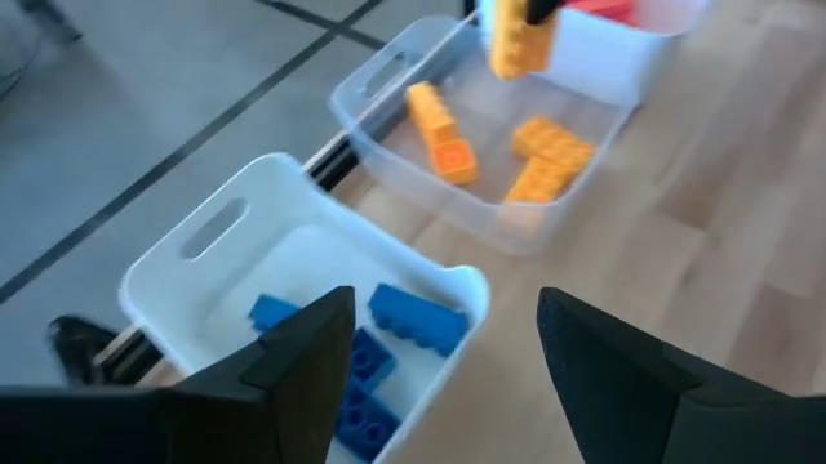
1. Longest visible extent of the blue block located at 414,317?
A: 0.065 m
B: 0.020 m
C: 0.036 m
D: 0.114 m
A
2. Tell me the distance between the camera and the white bin located at 271,239.
A: 1.090 m
B: 0.609 m
C: 0.340 m
D: 0.190 m
C
3. Depth reading at the blue block located at 414,317?
A: 0.379 m
B: 0.267 m
B
4. What is the direct line distance between the blue block located at 414,317 and the white bin located at 271,239?
A: 0.283 m
B: 0.146 m
B
